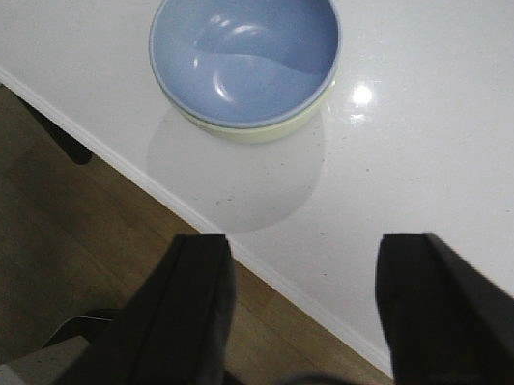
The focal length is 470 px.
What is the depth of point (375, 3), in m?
0.447
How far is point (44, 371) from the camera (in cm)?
70.7
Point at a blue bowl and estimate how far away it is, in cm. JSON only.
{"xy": [245, 30], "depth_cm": 39.4}
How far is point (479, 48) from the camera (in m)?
0.421
